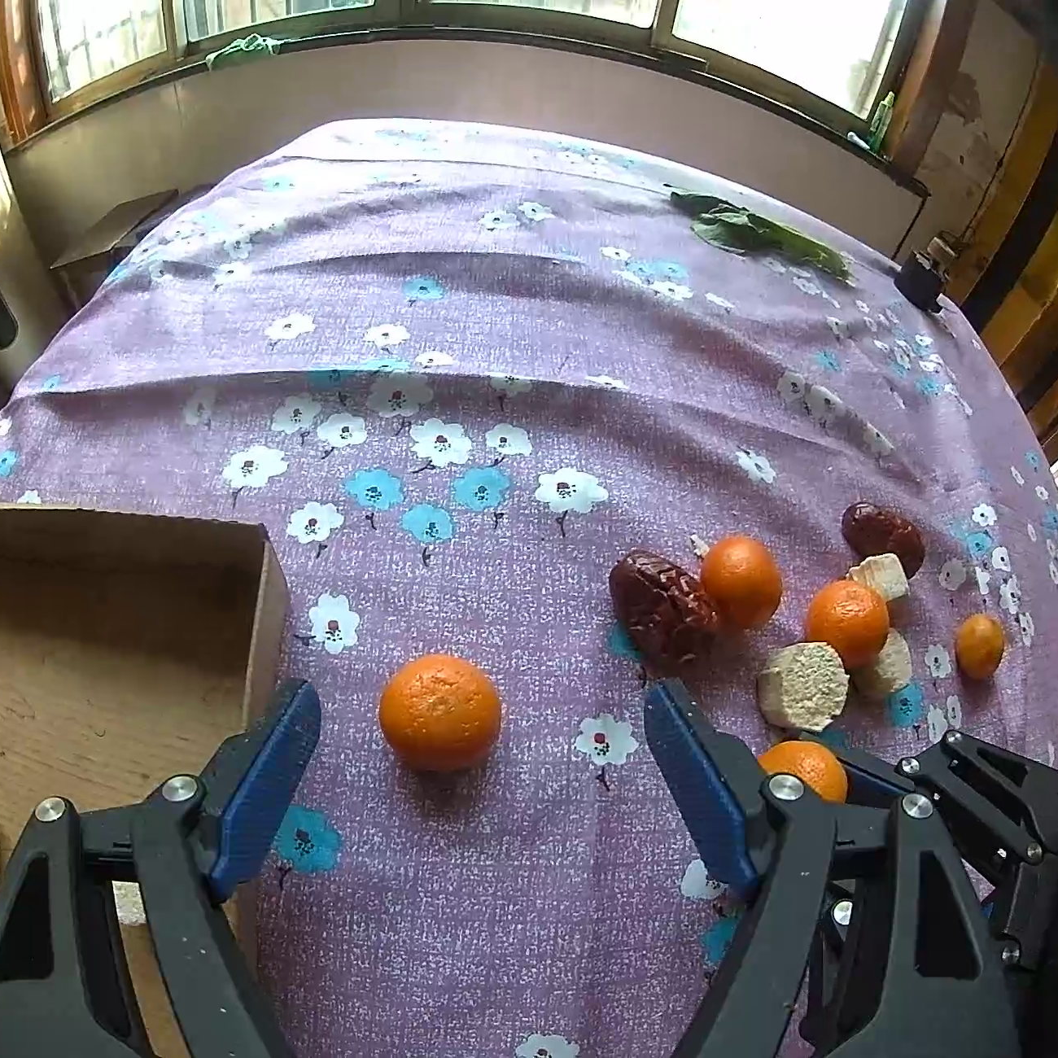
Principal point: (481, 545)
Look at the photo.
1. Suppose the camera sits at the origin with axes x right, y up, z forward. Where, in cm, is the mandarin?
-1.2, -4.4, 13.0
